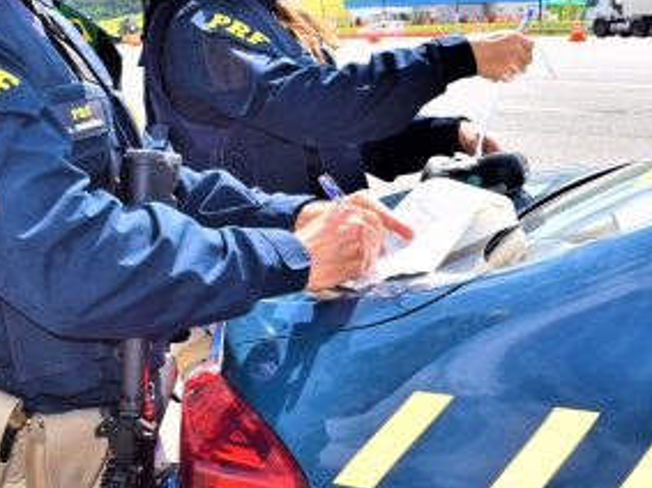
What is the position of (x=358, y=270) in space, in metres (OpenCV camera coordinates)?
(0.05, 0.04, 1.89)

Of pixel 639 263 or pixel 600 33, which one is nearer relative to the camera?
pixel 639 263

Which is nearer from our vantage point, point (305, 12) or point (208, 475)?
point (208, 475)

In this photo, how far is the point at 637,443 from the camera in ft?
4.46

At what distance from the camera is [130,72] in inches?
892

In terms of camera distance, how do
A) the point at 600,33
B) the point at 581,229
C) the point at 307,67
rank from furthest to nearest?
the point at 600,33, the point at 307,67, the point at 581,229

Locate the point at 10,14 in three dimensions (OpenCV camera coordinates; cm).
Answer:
(-46, -34, 187)

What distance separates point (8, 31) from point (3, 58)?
0.08 m

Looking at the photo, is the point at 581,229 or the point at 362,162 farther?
the point at 362,162

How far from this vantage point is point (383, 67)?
2.97 m

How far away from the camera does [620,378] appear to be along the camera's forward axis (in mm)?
1390

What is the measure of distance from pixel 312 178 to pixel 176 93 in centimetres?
42

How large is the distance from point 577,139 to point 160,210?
9.33 meters

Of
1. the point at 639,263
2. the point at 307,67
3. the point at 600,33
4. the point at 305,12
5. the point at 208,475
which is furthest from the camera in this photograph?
the point at 600,33

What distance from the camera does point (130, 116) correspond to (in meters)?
2.12

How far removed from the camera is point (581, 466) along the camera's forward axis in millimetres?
1390

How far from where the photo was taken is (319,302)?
1.85 metres

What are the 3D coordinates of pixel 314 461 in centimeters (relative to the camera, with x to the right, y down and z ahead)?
(-1, 28, 160)

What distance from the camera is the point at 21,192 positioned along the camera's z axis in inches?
67.0

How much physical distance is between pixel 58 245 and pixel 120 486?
47cm

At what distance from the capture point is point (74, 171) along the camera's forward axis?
5.80 ft

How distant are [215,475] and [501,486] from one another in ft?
1.47

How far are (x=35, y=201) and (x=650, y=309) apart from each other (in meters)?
0.83
